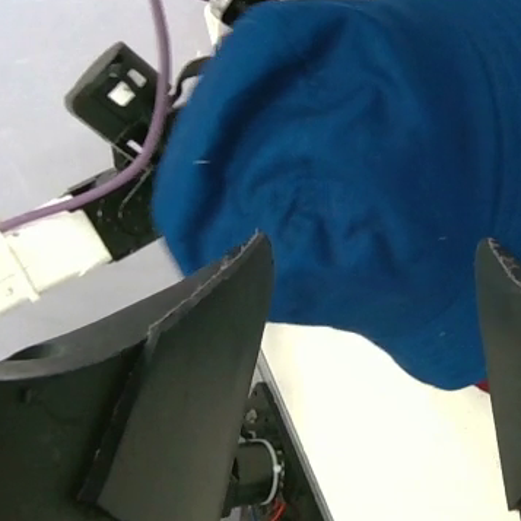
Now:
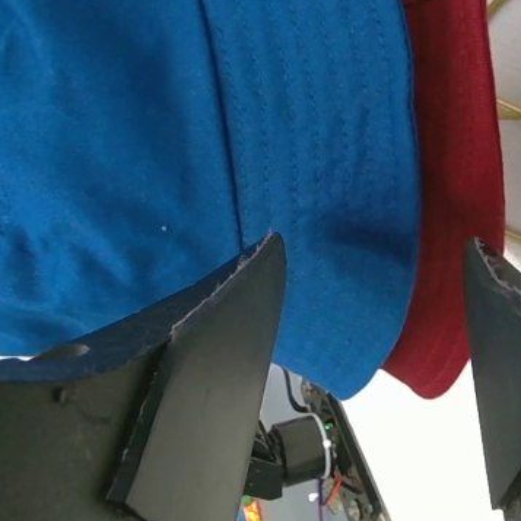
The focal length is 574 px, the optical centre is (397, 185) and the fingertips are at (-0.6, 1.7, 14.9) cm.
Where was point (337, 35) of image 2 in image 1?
out of view
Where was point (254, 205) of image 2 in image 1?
[505, 234]
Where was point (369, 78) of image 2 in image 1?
out of view
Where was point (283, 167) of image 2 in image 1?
out of view
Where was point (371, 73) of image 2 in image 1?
out of view
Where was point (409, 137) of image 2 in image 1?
out of view
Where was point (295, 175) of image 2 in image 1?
out of view
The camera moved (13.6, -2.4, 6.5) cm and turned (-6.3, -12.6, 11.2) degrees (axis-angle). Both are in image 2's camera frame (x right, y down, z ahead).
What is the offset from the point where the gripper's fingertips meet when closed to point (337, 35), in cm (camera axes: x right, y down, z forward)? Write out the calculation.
Same point in image 1: out of view, so can't triangulate
Depth by eye ≈ 14.6 cm
Right of the camera = (x - centre x) · depth / focal length = (337 - 397) · 14.6 / 574 = -1.5 cm
Down from the camera = (y - centre y) · depth / focal length = (35 - 185) · 14.6 / 574 = -3.8 cm
Offset = (right, down, depth) - fingertips = (-1.5, -3.8, 14.6) - (-0.6, 1.7, 14.9) = (-0.9, -5.5, -0.3) cm
Would closing now pinch that exact spot? no
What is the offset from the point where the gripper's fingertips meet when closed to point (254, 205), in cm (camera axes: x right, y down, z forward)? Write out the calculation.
Same point in image 1: (505, 234)
Lens distortion: small
With the camera's turn undone = (505, 234) rotated by (6.3, 12.6, -11.2) degrees = (645, 136)
Shift in x = 645 - 254 = 391 px
Pixels from centre = 645 - 397 = 248 px
Depth = (focal length · move right - pixels from centre · move ahead) / shift = (574 · 13.6 - 248 · 6.5) / 391 = (7806.4 - 1612) / 391 = 6194.4 / 391 = 15.8 cm
Right of the camera = (x - centre x) · depth / focal length = (254 - 397) · 15.8 / 574 = -3.9 cm
Down from the camera = (y - centre y) · depth / focal length = (205 - 185) · 15.8 / 574 = 0.6 cm
Offset = (right, down, depth) - fingertips = (-3.9, 0.6, 15.8) - (-0.6, 1.7, 14.9) = (-3.3, -1.1, 0.9) cm
Would closing now pinch that exact spot? maybe
